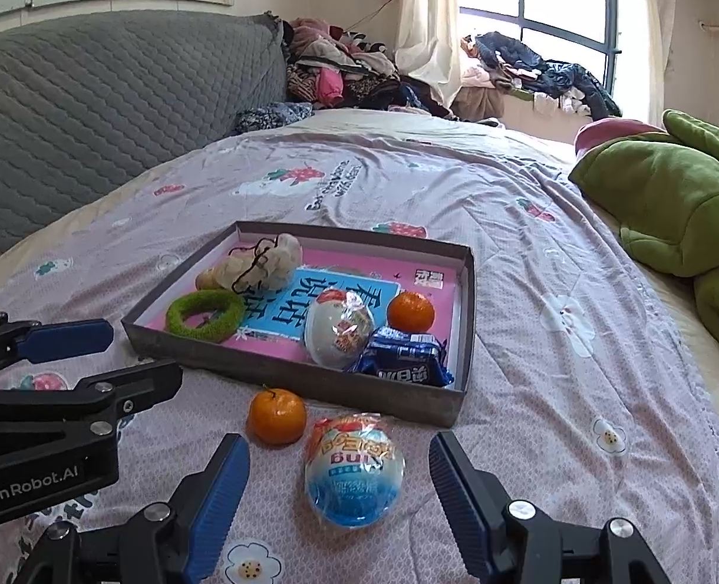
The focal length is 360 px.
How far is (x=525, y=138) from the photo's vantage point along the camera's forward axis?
128.3 cm

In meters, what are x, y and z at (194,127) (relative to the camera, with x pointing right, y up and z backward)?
(-0.559, 0.597, -1.081)

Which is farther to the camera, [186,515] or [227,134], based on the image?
[227,134]

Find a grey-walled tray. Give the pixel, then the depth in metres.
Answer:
[287,373], 0.250 metres

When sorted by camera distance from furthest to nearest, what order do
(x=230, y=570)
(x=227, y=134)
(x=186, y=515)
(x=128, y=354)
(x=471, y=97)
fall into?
(x=471, y=97) → (x=227, y=134) → (x=128, y=354) → (x=230, y=570) → (x=186, y=515)

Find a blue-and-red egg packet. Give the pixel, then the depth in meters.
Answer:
(355, 470), 0.158 meters

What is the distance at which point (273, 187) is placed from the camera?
0.631m

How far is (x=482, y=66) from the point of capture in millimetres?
2265

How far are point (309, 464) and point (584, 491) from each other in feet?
0.602

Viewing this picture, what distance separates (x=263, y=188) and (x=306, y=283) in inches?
12.98

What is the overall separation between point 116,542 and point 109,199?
867 millimetres

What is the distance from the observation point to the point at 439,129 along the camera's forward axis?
1.274 m

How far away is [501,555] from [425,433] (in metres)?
0.179

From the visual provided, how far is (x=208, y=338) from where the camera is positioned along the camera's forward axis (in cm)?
28.8

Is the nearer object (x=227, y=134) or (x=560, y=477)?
(x=560, y=477)

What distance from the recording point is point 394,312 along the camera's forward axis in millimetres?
304

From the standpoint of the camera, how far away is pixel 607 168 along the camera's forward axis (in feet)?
1.989

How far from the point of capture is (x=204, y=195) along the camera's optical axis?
616 millimetres

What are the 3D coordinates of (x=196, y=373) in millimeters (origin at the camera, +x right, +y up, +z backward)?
(-135, -65, -272)

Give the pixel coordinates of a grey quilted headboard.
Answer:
[51,128]
